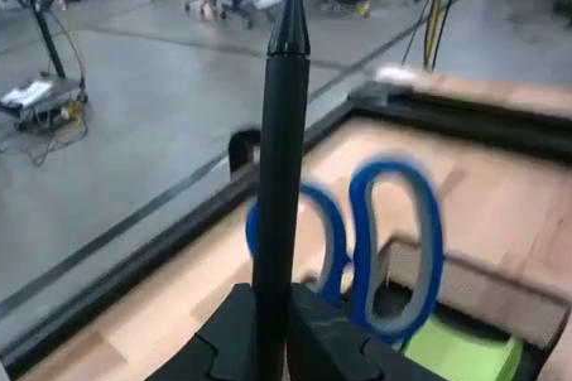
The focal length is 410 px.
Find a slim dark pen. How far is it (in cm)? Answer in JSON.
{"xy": [287, 56], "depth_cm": 9.1}
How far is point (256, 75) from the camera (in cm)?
283.1
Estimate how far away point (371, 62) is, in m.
2.76
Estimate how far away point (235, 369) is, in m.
0.06
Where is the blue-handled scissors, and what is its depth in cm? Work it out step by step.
Pixel: (394, 328)
Opposite edges: (325, 260), (442, 241)
Size in the image = sqrt((442 - 325)^2 + (260 - 241)^2) = 119 px
Physical size: about 4.3 cm
Depth = focal length * physical size / size in the image = 410 * 4.3 / 119 = 14.8 cm
